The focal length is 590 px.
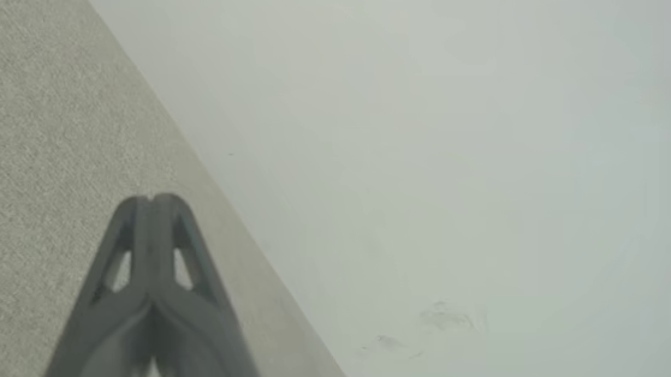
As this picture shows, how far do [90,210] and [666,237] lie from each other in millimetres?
822

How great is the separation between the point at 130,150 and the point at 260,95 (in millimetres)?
361

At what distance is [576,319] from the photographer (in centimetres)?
97.8

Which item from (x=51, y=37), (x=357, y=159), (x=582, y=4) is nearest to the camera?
(x=51, y=37)

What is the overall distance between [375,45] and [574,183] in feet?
1.05

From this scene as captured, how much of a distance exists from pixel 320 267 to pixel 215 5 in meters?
0.41

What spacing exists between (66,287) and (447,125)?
1.876ft

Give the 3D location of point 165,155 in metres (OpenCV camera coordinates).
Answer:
(-0.113, -0.022, 0.383)

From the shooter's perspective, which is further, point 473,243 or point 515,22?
point 473,243

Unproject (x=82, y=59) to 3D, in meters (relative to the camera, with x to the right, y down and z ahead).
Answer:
(-0.146, -0.077, 0.321)

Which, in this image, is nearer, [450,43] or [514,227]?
[450,43]

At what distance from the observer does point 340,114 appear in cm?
71.4

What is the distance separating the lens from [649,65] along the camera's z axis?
2.377 ft

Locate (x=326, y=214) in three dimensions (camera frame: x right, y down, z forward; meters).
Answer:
(-0.015, 0.033, 0.807)

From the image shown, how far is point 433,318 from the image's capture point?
953 mm

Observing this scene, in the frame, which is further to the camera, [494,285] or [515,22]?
[494,285]

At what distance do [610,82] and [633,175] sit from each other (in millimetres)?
145

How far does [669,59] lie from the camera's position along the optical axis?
0.72 meters

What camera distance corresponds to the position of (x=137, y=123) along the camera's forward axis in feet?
1.18

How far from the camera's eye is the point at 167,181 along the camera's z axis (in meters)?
0.37

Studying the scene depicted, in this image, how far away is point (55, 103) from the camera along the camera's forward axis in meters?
0.28

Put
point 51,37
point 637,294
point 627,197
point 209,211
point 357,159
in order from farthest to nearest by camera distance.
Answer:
1. point 637,294
2. point 627,197
3. point 357,159
4. point 209,211
5. point 51,37

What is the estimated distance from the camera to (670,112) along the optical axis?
76.6 cm
